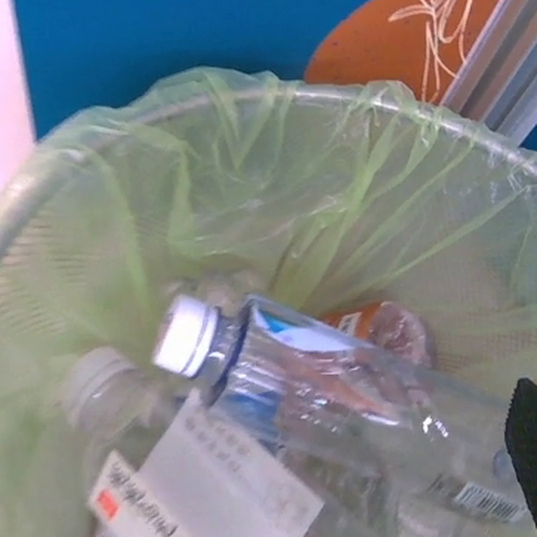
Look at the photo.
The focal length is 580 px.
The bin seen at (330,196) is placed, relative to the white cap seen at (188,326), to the right in this shot.
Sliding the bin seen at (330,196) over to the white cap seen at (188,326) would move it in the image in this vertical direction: down.
